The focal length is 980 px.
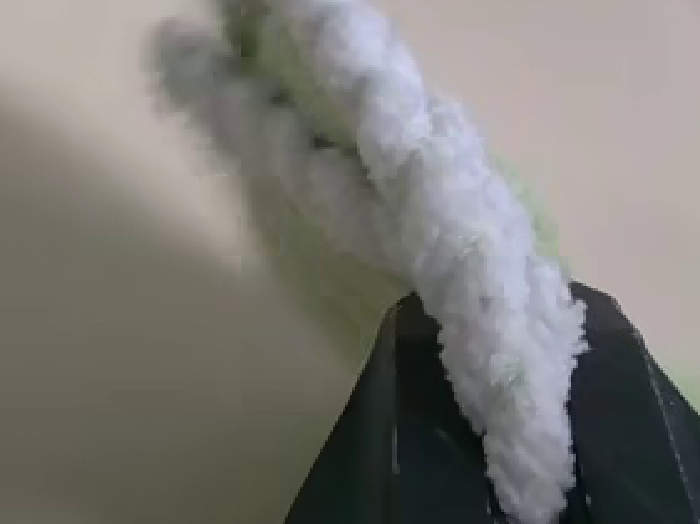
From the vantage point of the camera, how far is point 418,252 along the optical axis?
73 millimetres

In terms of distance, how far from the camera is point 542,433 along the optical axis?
0.064 m

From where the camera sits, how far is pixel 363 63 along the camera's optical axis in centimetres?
8.1

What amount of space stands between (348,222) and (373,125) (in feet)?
0.037

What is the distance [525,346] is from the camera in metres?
0.068

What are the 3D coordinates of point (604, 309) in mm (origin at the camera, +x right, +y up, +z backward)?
(20, -4, -75)

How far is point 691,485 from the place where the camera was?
63mm

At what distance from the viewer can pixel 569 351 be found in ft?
0.230

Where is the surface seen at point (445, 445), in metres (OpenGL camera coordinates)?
(0.006, -0.012, -0.065)

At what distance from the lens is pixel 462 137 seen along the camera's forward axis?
0.079 m

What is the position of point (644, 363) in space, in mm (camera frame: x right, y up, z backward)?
(21, -7, -71)

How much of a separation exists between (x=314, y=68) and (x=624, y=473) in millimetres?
44

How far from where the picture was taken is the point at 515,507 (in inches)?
2.47

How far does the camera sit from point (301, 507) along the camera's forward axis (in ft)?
0.211
